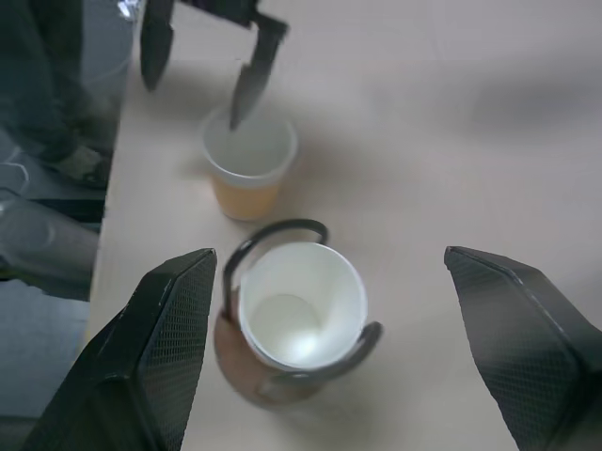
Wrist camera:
Prompt: which is deeper the spot at pixel (456, 271) or the spot at pixel (224, 144)
Reply in plain English.
Response: The spot at pixel (224, 144) is farther.

Prompt: Please determine how far apart the spot at pixel (233, 396) and the spot at pixel (308, 257) are. Use centimetres. Reply in plain English.
Response: That's roughly 12.4 cm.

Prompt: How much distance separates the camera from the spot at pixel (308, 257)? Use centimetres. Reply in plain English.
Response: The depth is 24.9 cm.

Prompt: How far from the camera would you say the spot at pixel (184, 302) is? Use centimetres. Reply in plain English.
Response: Its depth is about 7.9 cm.

Prompt: What distance separates the spot at pixel (267, 303) from the camera? Use centimetres. Reply in plain English.
Response: It's roughly 31.0 cm from the lens.

Prompt: Which one is farther, camera-wise: the spot at pixel (113, 220) or the spot at pixel (233, 396)? Reply in plain English.
Response: I think the spot at pixel (113, 220).

Prompt: Calculate the distance from the spot at pixel (224, 144) to the spot at pixel (113, 220). Use centimetres. Reply in plain English.
Response: 12.3 cm or so.

Prompt: distance the spot at pixel (184, 302) and the spot at pixel (267, 303)
Use centimetres. Reply in plain English.
Response: roughly 23.6 cm

